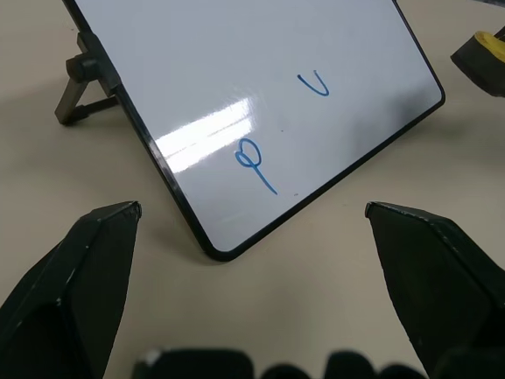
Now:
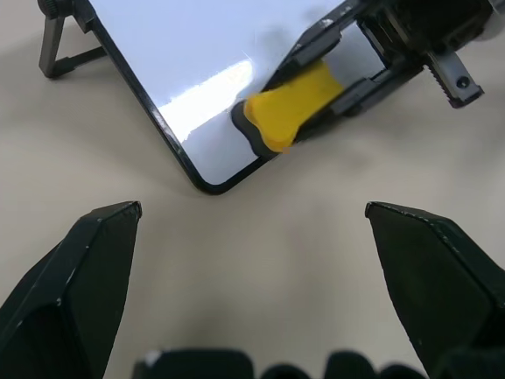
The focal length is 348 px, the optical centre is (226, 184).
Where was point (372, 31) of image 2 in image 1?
moved
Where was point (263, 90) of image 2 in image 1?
moved
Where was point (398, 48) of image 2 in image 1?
moved
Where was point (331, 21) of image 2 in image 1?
moved
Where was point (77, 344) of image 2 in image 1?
on the gripper
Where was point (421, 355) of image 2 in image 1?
on the gripper
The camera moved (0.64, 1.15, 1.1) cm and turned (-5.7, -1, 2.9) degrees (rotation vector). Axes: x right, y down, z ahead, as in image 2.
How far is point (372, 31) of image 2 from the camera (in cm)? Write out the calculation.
Same point in image 1: it moved, so can't triangulate
Estimated depth ≈ 17.7 cm
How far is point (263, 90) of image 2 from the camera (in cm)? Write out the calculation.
Same point in image 1: it moved, so can't triangulate
Estimated depth ≈ 17.3 cm
